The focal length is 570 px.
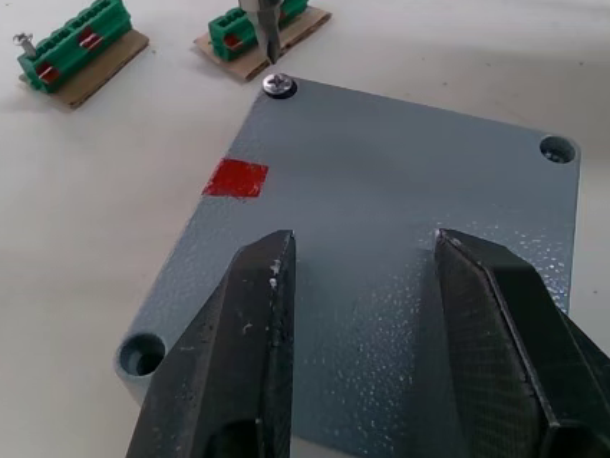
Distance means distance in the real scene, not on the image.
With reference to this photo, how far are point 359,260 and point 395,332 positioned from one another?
0.049ft

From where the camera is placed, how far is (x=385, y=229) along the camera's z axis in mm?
107

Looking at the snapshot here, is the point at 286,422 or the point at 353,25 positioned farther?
the point at 353,25

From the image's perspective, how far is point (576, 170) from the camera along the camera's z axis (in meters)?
0.113

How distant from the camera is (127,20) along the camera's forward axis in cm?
21.9

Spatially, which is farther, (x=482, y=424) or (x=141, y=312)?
(x=141, y=312)

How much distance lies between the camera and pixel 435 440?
0.283ft

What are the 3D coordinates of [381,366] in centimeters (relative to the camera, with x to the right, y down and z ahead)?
(1.2, 2.2, 9.1)

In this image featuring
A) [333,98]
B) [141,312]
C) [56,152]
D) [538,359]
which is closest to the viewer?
[538,359]

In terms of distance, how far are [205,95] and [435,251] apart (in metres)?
0.137

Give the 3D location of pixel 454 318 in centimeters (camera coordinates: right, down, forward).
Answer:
(2.4, 1.4, 9.0)

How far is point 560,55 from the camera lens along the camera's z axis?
218 millimetres

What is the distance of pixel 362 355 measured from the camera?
0.092 m

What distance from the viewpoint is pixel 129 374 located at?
0.309ft

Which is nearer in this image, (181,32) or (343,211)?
(343,211)

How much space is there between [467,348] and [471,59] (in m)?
0.165

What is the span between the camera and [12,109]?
21.3 centimetres

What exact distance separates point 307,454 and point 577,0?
0.752ft

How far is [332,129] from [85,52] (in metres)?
0.129

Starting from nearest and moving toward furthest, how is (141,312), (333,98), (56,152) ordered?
1. (141,312)
2. (333,98)
3. (56,152)

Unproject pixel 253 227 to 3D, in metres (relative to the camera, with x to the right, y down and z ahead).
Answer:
(-0.010, 0.000, 0.109)

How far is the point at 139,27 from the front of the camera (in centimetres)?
23.5

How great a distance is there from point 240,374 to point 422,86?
0.171m
